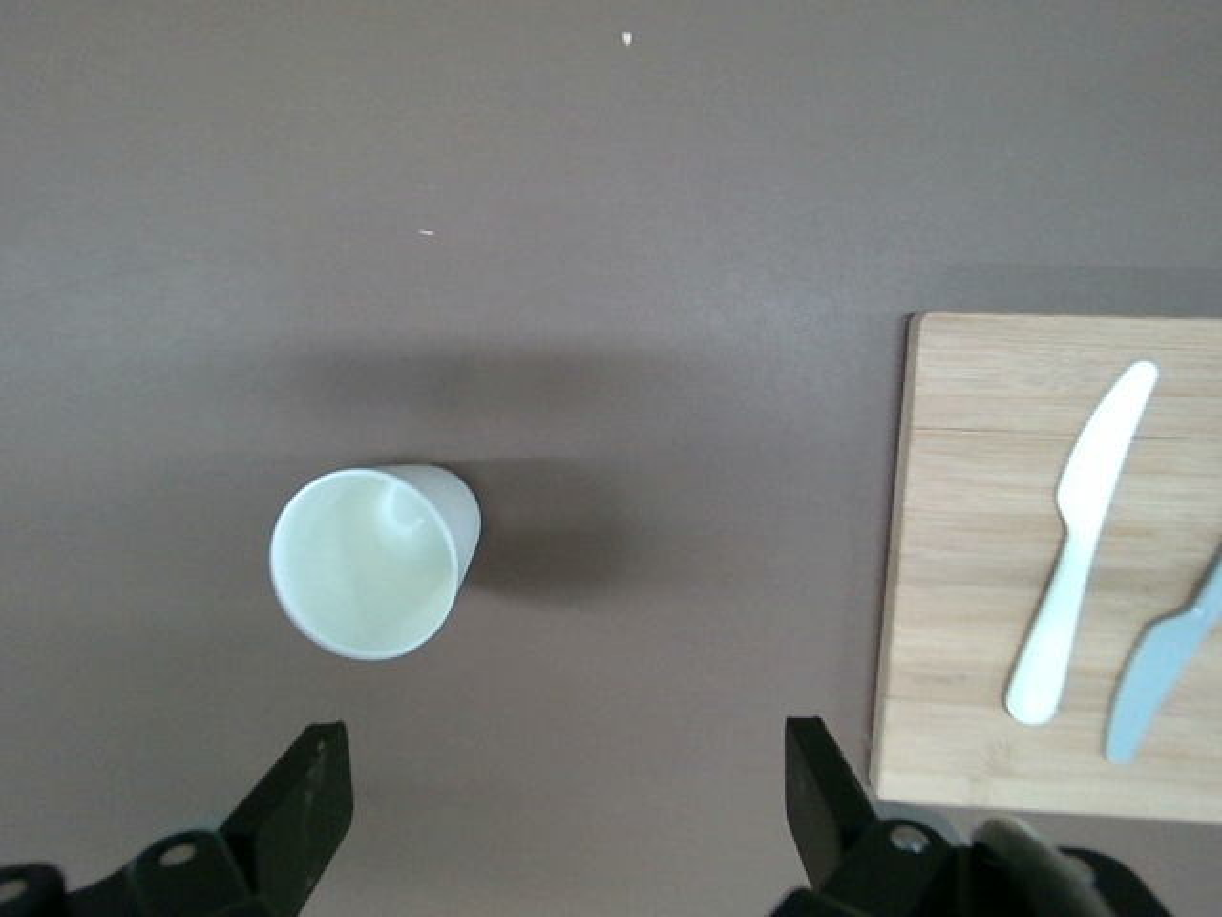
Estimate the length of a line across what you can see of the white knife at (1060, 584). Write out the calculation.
Physical span ≈ 16.9 cm
Endpoints: (1020, 721), (1126, 368)
Span in pixels = √((1126 − 1020)² + (721 − 368)²) = 369 px
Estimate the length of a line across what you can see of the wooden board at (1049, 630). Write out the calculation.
Physical span ≈ 23.7 cm
Endpoints: (1045, 811), (1056, 317)
Span in pixels = √((1056 − 1045)² + (811 − 317)²) = 494 px
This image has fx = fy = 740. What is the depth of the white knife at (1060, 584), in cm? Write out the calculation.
Distance from the camera = focal length × physical span / span in pixels = 740 × 16.9 / 369 = 33.9 cm
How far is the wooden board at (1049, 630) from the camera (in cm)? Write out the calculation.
Distance from the camera = focal length × physical span / span in pixels = 740 × 23.7 / 494 = 35.5 cm
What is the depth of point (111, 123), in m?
0.35
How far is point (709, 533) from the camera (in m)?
0.36
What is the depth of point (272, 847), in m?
0.12
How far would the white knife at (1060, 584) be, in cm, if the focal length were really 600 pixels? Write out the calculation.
Distance from the camera = focal length × physical span / span in pixels = 600 × 16.9 / 369 = 27.5 cm
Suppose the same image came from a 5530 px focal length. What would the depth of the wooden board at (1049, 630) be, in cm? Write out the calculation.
Distance from the camera = focal length × physical span / span in pixels = 5530 × 23.7 / 494 = 265.3 cm
